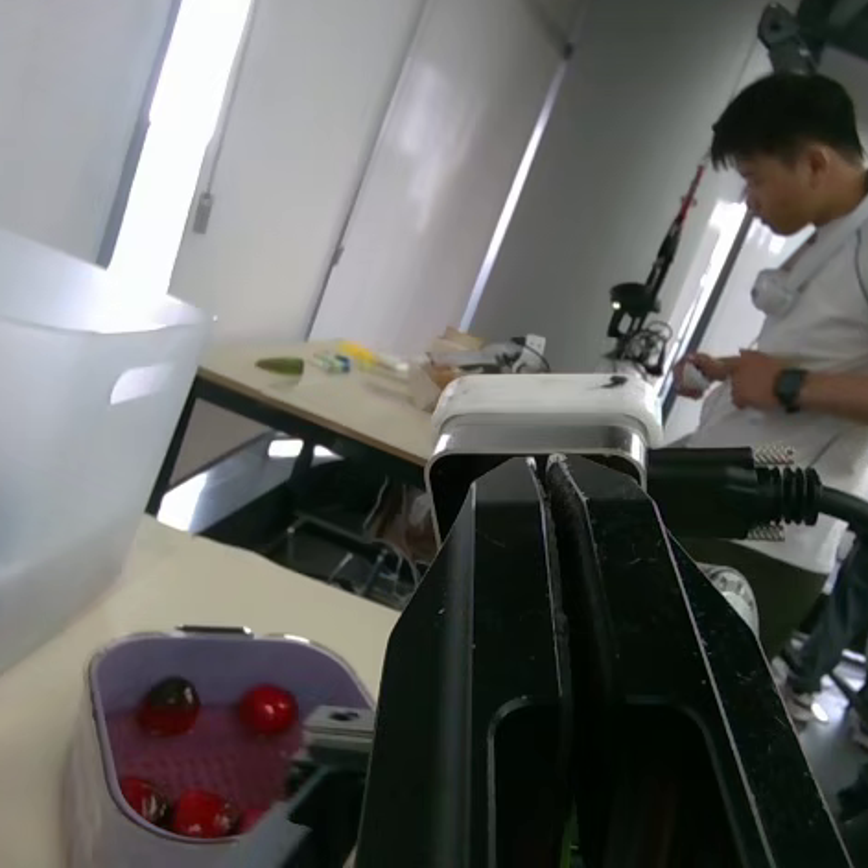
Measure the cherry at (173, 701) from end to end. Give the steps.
True span ≈ 3.0 cm
Endpoints: (157, 734), (184, 680)
Span in the image = √((184 − 157)² + (734 − 680)²) = 60 px
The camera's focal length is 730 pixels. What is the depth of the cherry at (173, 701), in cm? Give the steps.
Depth = focal length × true span ÷ span in the image = 730 × 3.0 ÷ 60 = 36.5 cm
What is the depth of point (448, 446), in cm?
13.0
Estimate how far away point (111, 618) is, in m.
0.520
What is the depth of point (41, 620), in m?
0.443
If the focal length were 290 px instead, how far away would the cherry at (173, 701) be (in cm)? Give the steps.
Depth = focal length × true span ÷ span in the image = 290 × 3.0 ÷ 60 = 14.5 cm
